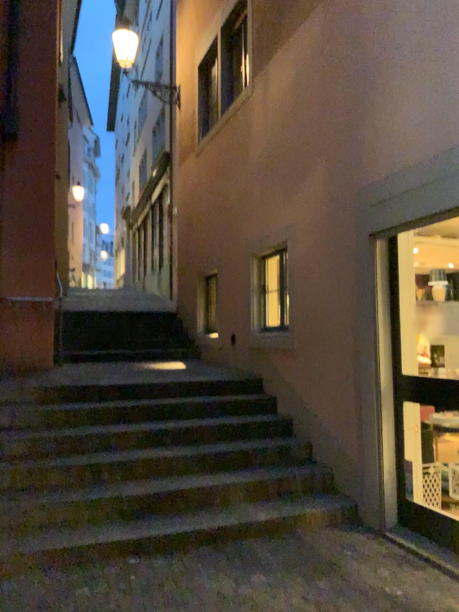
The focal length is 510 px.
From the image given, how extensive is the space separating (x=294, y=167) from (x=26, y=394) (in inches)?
130

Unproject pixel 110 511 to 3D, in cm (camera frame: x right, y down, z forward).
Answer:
(-83, 149, 359)

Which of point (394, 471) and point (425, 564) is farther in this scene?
point (394, 471)

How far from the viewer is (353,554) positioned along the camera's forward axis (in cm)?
327

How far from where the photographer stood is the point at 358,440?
3893mm

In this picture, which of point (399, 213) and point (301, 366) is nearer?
point (399, 213)

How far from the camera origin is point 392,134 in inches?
141

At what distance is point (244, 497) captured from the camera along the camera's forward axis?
12.8 feet

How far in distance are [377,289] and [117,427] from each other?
251 centimetres

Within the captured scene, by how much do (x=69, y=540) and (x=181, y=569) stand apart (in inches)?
31.6

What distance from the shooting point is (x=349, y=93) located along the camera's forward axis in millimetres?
4133

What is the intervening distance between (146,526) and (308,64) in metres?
4.18

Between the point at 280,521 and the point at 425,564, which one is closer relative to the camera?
the point at 425,564

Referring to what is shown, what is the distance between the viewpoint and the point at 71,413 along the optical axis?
4.58 m

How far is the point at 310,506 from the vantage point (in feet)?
12.6

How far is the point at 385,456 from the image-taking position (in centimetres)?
372

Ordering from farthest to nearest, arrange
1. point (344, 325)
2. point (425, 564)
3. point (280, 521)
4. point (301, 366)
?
point (301, 366), point (344, 325), point (280, 521), point (425, 564)

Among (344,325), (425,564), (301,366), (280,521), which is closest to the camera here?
(425,564)

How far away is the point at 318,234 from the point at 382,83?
4.34ft

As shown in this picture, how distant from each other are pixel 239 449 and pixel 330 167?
8.35ft

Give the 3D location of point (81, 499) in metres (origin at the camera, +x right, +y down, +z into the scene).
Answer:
(-1.03, 1.40, 3.57)

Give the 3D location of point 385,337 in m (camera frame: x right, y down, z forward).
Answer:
(1.15, 0.28, 3.75)

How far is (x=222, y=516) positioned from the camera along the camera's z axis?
3637 millimetres
